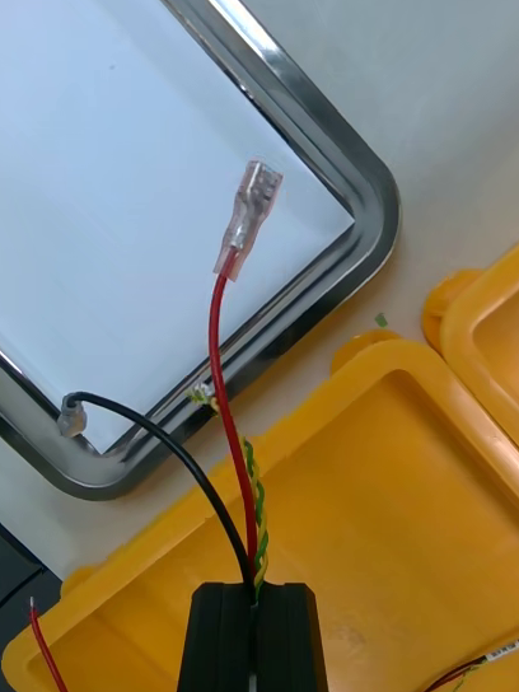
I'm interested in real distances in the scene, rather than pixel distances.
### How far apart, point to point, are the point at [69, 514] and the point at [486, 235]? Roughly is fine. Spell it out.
Thirty-one centimetres.

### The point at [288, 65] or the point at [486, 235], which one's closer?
The point at [288, 65].

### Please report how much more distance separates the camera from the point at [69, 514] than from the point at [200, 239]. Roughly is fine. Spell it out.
Five centimetres.

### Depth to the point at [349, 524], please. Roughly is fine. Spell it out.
Thirty-two centimetres.

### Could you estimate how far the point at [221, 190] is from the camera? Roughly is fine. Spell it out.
Twenty-eight centimetres.

